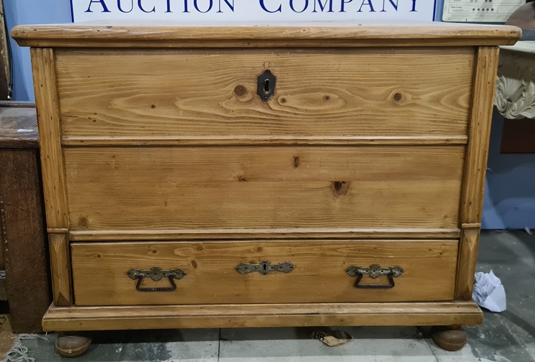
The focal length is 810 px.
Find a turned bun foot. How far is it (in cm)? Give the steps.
Position in the image: (449, 337)
Edge pixels: (431, 333), (465, 341)
Span in pixels = sqrt((465 - 431)**2 + (341 - 333)**2) = 35 px
True span ~ 8.4 cm
Depth = focal length * true span / span in pixels = 810 * 8.4 / 35 = 194.4 cm
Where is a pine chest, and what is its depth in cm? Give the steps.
Position in the image: (263, 173)
Edge pixels: (45, 177), (484, 170)
Span in pixels = sqrt((484 - 45)**2 + (177 - 170)**2) = 439 px
True span ~ 96.8 cm
Depth = focal length * true span / span in pixels = 810 * 96.8 / 439 = 178.6 cm
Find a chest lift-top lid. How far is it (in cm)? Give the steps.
Position in the image: (261, 35)
Edge pixels: (15, 35), (518, 35)
Span in pixels = 518 - 15 = 503 px
True span ~ 104.8 cm
Depth = focal length * true span / span in pixels = 810 * 104.8 / 503 = 168.8 cm
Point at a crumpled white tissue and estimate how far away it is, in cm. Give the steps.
Position in the image: (489, 292)
Edge pixels: (479, 272), (499, 311)
Span in pixels = sqrt((499 - 479)**2 + (311 - 272)**2) = 44 px
True span ~ 11.5 cm
Depth = focal length * true span / span in pixels = 810 * 11.5 / 44 = 211.7 cm
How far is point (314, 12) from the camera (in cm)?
230.5
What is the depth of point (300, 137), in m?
1.774
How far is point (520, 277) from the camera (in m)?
2.294
